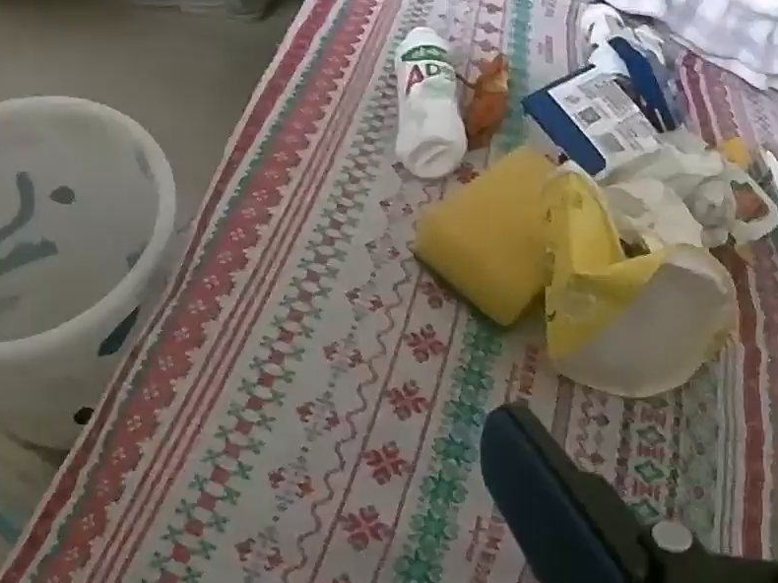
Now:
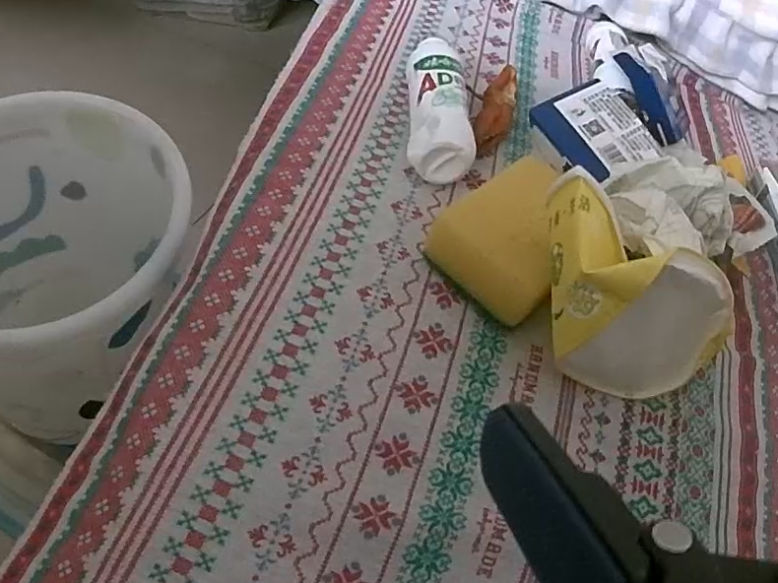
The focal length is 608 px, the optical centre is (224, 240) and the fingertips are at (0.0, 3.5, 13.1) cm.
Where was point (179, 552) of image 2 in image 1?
[165, 567]
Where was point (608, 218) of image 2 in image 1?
[602, 214]
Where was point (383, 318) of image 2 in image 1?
[372, 321]
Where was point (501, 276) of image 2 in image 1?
[494, 274]
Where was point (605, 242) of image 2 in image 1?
[599, 241]
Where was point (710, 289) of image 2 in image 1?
[711, 284]
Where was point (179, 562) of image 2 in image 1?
[165, 577]
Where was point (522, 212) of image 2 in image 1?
[515, 207]
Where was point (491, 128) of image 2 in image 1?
[484, 118]
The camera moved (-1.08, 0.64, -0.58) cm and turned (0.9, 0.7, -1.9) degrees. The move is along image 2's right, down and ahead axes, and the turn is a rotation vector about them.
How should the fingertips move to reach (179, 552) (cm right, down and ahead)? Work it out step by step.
Match in image 1: (165, 567)
Lens distortion: too large to triangulate
Depth by eye ~ 19.2 cm
Right of the camera ~ -1.6 cm
Down from the camera ~ 10.9 cm
From the fingertips = (right, down, depth) - fingertips = (-1.6, 10.9, 19.2) - (0.0, 3.5, 13.1) = (-1.6, 7.4, 6.1) cm
Between the fingers? no
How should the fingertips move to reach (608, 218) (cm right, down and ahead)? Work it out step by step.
Match in image 1: (602, 214)
Lens distortion: too large to triangulate
Depth by eye ~ 19.0 cm
Right of the camera ~ 14.0 cm
Down from the camera ~ -0.8 cm
From the fingertips = (right, down, depth) - fingertips = (14.0, -0.8, 19.0) - (0.0, 3.5, 13.1) = (14.0, -4.3, 5.9) cm
Between the fingers? no
